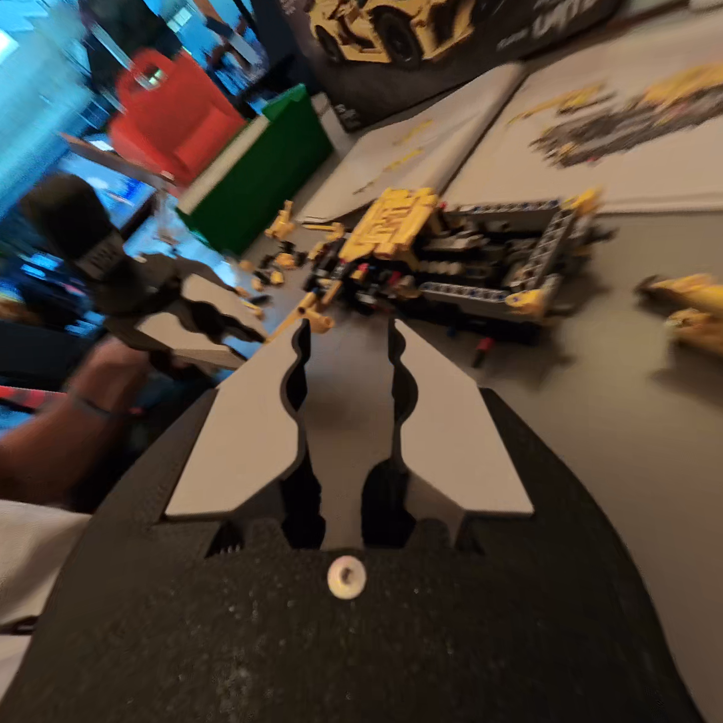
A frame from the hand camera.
Looking at this photo, is the spot at x=366, y=526 farther from the camera than the spot at x=548, y=30? True or false?
False.
Say the depth of the spot at x=701, y=305. Reply in plain English.
It's 12.5 centimetres away.
Give me the range from the camera to the spot at x=640, y=175. Reply in plain English.
About 20.4 centimetres from the camera.
If you stretched a string from the spot at x=366, y=526 straight to the spot at x=686, y=78, how long would it be? Reply in plain English.
Approximately 36.3 centimetres.
please estimate depth for the spot at x=420, y=134
Reply in plain English.
It's roughly 38.9 centimetres from the lens.
what's the real distance the spot at x=701, y=305 to the spot at x=502, y=152
Reply in plain English.
They're about 22.9 centimetres apart.
